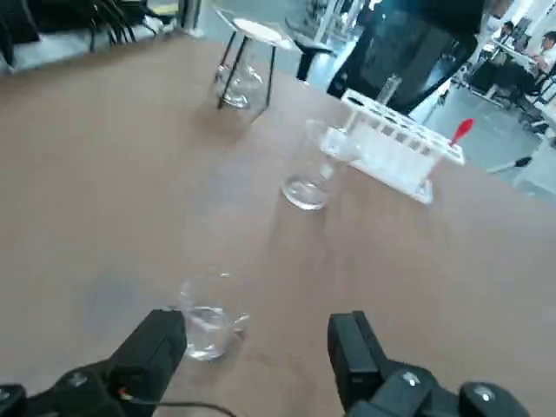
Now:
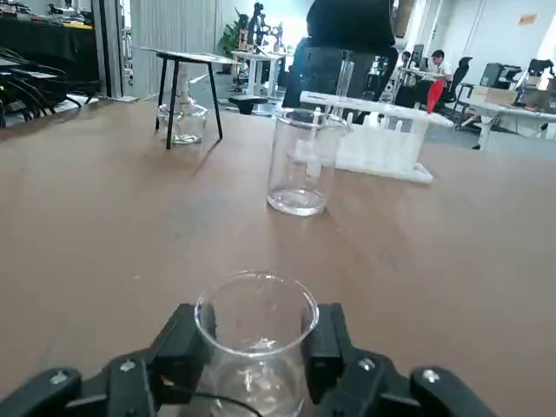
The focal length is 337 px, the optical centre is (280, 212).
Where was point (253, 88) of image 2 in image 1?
[329, 18]
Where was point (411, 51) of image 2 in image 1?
[515, 24]
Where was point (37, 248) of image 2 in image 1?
[111, 186]
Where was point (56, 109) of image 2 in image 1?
[134, 32]
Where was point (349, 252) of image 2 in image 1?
[324, 250]
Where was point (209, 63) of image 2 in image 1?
[273, 46]
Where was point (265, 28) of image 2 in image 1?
out of view
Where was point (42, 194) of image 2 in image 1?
[117, 135]
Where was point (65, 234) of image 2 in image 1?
[130, 178]
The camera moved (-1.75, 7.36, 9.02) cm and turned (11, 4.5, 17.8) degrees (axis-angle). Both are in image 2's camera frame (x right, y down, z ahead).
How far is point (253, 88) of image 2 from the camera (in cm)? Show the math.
In image 1: (329, 18)
Lens distortion: small
Corrected for the turn = (329, 18) rotated by (-11, -4.5, -17.8) degrees = (253, 95)
Parallax in y = 95 - 88 = 7 px, too small to triangulate
Depth by eye ≈ 527.1 cm
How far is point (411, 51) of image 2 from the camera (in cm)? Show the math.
In image 1: (515, 24)
Lens distortion: small
Corrected for the turn = (515, 24) rotated by (-11, -4.5, -17.8) degrees = (409, 57)
Parallax in y = 57 - 51 = 6 px, too small to triangulate
Depth by eye ≈ 560.3 cm
